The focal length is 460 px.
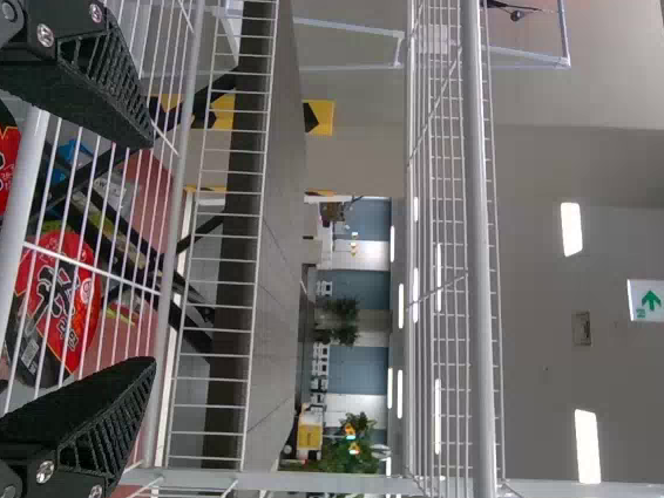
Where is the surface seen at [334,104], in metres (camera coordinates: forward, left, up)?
(1.687, -0.011, 0.528)

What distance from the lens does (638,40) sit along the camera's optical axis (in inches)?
66.98

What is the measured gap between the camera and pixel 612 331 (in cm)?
237.0

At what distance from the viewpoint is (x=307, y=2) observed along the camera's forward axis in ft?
5.868

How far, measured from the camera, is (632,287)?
240.9 centimetres

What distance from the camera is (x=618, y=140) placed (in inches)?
68.03

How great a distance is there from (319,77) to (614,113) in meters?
1.071

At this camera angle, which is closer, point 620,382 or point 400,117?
point 400,117

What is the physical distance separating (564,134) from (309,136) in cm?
95.7

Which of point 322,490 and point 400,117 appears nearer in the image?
point 322,490

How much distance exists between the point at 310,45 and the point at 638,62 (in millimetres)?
1214

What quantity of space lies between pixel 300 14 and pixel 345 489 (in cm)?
175.5

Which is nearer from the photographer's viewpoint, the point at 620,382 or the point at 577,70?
the point at 577,70

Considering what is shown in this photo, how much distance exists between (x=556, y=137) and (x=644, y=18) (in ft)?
1.831

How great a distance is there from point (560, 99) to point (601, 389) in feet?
4.955

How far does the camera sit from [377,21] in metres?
1.758

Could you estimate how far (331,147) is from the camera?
187.4 centimetres

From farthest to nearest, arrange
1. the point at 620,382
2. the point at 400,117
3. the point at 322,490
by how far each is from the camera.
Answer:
the point at 620,382 > the point at 400,117 > the point at 322,490

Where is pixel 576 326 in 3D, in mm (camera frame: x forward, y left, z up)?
(2395, -1276, -406)

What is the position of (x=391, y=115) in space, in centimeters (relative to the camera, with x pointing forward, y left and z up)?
(166.8, -21.4, 48.4)

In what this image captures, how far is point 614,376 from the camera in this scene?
2.318m

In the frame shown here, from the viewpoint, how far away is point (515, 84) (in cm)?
168.0

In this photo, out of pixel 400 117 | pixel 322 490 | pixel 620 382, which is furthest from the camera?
pixel 620 382
